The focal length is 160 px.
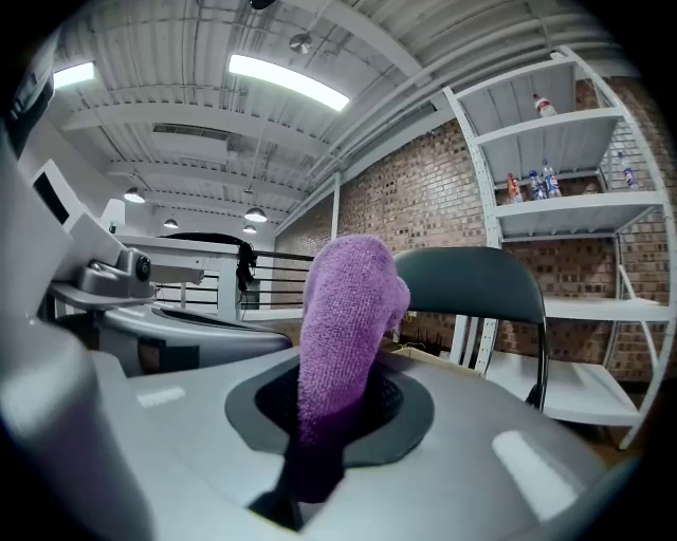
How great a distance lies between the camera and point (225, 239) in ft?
1.35

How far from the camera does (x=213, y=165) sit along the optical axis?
2657 mm

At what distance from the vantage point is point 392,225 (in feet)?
5.91

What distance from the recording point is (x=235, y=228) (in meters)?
5.51

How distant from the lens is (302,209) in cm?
427.2

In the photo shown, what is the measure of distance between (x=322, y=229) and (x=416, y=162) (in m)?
2.17

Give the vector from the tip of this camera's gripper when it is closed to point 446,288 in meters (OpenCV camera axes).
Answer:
(0.270, -0.002, 0.225)

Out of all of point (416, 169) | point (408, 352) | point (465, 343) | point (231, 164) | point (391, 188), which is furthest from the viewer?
point (231, 164)

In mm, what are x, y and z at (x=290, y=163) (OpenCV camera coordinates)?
(-901, -2089, 2799)

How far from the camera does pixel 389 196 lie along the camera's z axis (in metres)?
1.85

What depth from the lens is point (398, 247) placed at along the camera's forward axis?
1721mm

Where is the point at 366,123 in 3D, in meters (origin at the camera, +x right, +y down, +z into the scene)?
(0.409, -1.910, 1.661)

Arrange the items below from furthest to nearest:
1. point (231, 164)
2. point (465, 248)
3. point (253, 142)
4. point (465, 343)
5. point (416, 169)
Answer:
point (231, 164) → point (253, 142) → point (416, 169) → point (465, 343) → point (465, 248)

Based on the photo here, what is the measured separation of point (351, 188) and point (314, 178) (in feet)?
3.14

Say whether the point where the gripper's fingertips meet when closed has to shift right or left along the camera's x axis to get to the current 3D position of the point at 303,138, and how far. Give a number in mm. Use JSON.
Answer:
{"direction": "left", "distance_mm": 500}

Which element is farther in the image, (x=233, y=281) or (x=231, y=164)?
(x=231, y=164)

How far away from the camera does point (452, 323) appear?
1.15 m

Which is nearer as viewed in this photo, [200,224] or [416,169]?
[416,169]

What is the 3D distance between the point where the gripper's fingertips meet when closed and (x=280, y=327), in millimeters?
2059

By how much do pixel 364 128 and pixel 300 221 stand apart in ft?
10.03

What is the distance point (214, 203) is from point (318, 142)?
4383mm

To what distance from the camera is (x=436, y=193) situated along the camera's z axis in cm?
134.1

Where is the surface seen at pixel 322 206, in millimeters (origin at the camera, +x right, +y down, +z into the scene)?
(-294, -1338, 3359)

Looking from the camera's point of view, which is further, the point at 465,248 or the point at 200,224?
the point at 200,224

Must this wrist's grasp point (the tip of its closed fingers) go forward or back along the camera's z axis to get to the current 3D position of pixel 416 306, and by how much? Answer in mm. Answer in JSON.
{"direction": "forward", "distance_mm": 255}

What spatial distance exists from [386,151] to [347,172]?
88.6 cm

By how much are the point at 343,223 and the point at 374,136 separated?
148.9 centimetres
